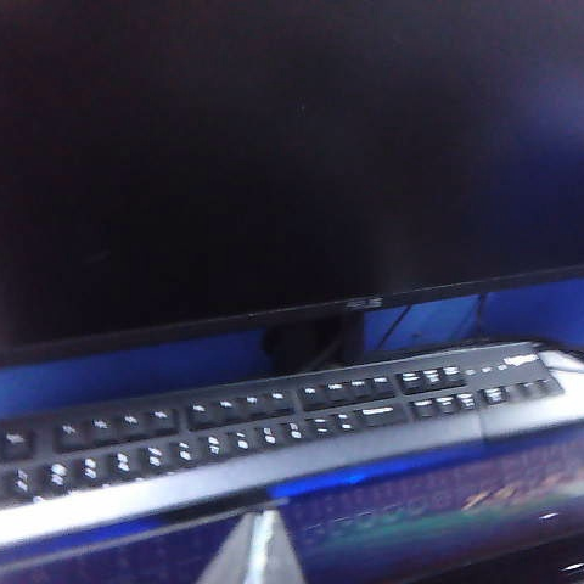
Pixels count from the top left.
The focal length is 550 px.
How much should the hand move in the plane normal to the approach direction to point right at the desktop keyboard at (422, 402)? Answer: 8.9 centimetres right, 19.9 centimetres down
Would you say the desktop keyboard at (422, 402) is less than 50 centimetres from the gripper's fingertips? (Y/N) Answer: Y
